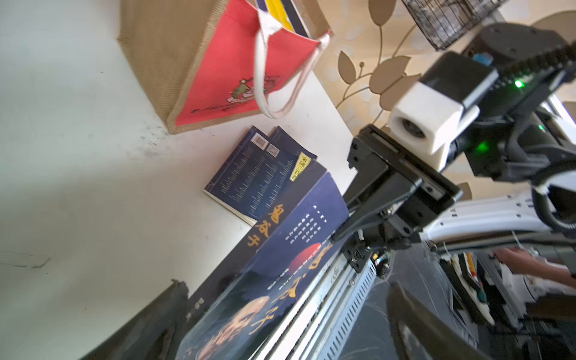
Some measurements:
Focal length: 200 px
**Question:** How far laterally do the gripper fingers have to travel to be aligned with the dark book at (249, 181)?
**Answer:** left: 7.4 centimeters

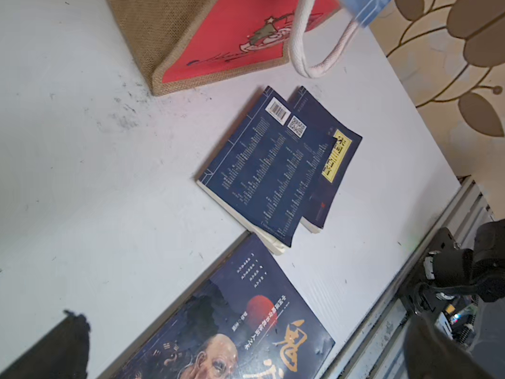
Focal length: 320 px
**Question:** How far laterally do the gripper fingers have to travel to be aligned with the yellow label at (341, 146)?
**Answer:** right: 14.8 centimeters

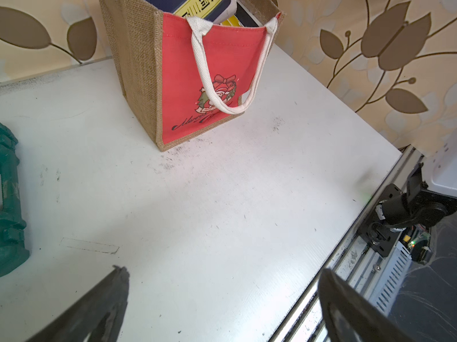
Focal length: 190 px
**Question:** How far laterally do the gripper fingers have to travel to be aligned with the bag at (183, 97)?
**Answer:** left: 7.2 centimeters

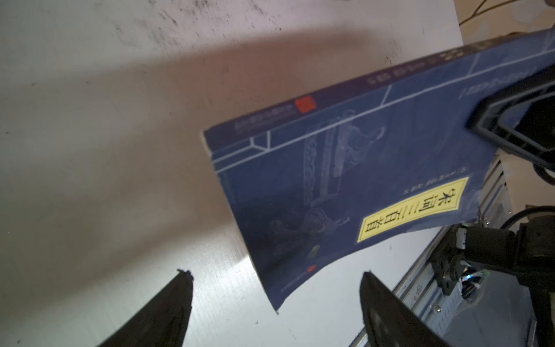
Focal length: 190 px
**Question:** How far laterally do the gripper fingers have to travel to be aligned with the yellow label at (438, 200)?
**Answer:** right: 12.9 centimeters

